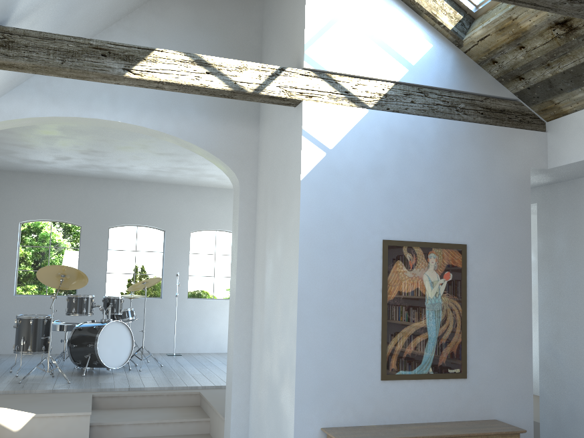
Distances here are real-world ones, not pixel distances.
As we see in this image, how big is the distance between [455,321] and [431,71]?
2.00 meters

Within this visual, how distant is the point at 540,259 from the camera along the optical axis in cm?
583

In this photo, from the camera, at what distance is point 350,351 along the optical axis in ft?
14.2

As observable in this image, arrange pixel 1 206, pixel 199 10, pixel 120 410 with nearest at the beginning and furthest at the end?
pixel 199 10, pixel 120 410, pixel 1 206

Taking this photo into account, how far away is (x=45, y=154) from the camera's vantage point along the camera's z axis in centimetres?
828

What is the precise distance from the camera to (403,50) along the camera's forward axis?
472 cm

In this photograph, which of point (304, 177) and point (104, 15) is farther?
point (104, 15)

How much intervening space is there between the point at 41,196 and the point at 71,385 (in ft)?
13.5

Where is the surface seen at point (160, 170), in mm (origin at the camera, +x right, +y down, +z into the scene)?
(-2045, -757, 9215)

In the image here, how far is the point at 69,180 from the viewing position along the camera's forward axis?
9.94 metres

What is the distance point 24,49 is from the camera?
3.86 meters

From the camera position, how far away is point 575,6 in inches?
113

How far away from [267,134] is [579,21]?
2.60 metres

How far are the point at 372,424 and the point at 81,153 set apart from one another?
5712 millimetres

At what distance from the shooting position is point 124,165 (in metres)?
8.92

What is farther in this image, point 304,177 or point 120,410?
point 120,410

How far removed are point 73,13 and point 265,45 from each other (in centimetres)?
178

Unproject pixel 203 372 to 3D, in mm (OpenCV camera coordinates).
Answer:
(-1208, 2096, 8091)

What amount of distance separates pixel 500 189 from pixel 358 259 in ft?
4.62

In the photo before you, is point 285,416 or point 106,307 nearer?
point 285,416

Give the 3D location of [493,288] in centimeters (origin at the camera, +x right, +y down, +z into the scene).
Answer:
(162, 56, 477)

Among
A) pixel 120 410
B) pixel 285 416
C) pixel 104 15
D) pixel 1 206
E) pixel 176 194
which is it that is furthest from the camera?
pixel 176 194

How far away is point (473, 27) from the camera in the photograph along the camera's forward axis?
474cm
